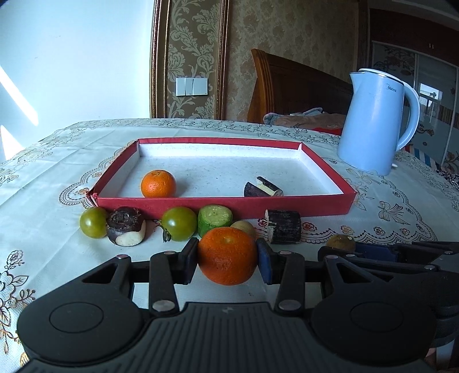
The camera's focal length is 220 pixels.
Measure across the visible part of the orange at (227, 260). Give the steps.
Real size ≈ 3.9 cm
Endpoints: (227, 226), (227, 285)
Size in the image = 285 - 226 = 59 px
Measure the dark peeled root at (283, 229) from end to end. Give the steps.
Real size ≈ 3.3 cm
Endpoints: (283, 210), (283, 243)
Size in the image = 243 - 210 = 33 px
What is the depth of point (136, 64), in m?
0.766
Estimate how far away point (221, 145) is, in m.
0.385
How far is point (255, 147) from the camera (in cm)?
39.3
